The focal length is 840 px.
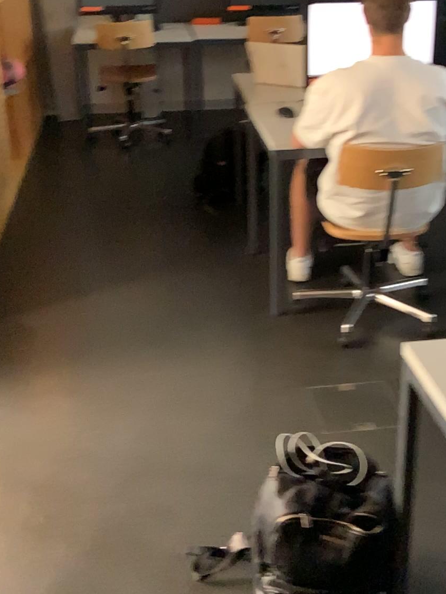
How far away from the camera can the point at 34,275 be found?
378 centimetres

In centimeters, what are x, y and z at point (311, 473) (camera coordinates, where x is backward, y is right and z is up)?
(-188, 20, -39)

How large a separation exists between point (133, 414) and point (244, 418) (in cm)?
36

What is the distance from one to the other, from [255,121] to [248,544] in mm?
2793

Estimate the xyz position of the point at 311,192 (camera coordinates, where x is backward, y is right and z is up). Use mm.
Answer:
(-3566, 378, 445)

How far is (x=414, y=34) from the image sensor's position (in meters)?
2.96

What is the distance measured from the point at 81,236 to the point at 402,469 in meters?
2.73

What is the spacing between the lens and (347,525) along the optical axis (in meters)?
1.81

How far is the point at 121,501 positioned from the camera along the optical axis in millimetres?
2404

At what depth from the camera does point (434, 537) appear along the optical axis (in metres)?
1.87

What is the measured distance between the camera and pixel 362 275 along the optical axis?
11.5 feet

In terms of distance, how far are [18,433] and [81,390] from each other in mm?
289

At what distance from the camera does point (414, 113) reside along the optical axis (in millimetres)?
2725

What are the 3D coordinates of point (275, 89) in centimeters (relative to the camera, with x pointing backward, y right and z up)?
(-455, 29, 114)

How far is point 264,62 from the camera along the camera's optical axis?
189 inches

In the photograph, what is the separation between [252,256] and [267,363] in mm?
1022

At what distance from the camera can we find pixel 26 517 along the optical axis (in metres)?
2.36
